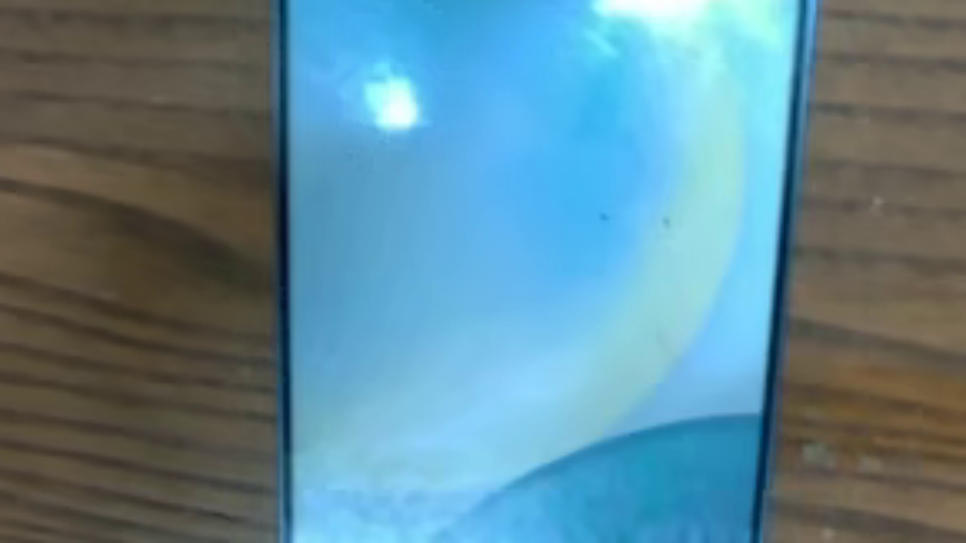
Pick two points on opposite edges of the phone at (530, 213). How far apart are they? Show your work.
Real size ≈ 7.3 cm
Edge pixels: (281, 206), (787, 222)
Size in pixels = √((787 - 281)² + (222 - 206)²) = 506 px
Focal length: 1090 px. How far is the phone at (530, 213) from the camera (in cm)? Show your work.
Depth = focal length × real size / size in pixels = 1090 × 7.3 / 506 = 15.7 cm
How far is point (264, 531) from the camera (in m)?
0.17
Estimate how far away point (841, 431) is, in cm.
17.6
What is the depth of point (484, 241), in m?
0.16
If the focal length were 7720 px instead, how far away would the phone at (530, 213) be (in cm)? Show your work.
Depth = focal length × real size / size in pixels = 7720 × 7.3 / 506 = 111.4 cm
